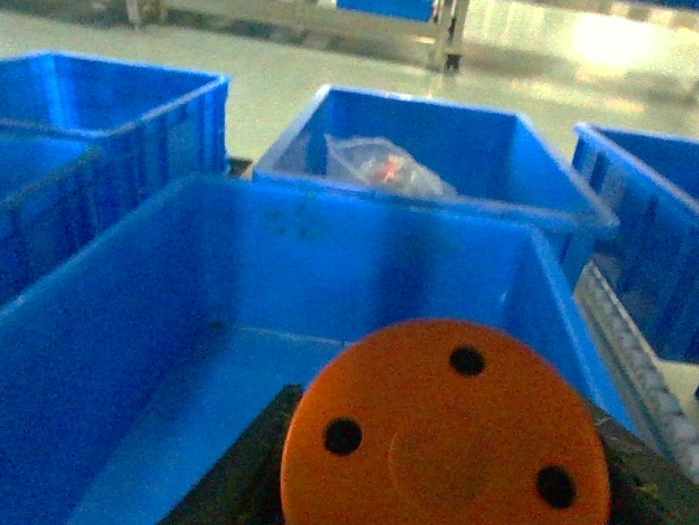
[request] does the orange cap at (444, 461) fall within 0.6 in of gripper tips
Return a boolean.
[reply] false
